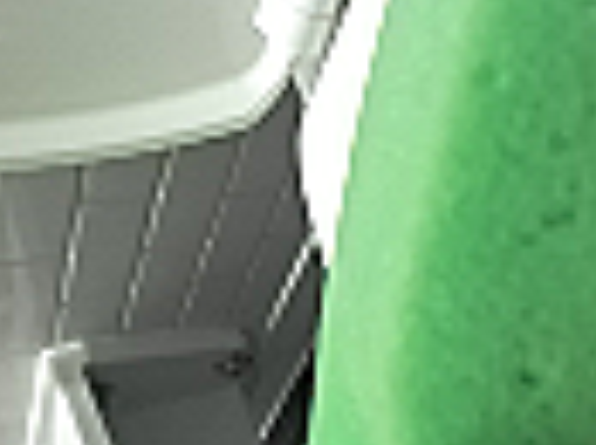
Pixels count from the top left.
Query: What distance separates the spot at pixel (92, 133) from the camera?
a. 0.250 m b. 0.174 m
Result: a. 0.250 m
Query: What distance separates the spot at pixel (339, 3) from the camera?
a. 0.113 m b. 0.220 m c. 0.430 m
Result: b. 0.220 m
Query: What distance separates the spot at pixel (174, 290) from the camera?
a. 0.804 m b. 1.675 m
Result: a. 0.804 m
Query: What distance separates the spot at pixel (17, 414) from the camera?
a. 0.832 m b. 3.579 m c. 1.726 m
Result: a. 0.832 m
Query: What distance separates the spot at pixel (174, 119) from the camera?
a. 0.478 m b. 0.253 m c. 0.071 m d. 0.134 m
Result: b. 0.253 m
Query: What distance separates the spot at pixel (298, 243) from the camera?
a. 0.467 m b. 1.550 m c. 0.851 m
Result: c. 0.851 m
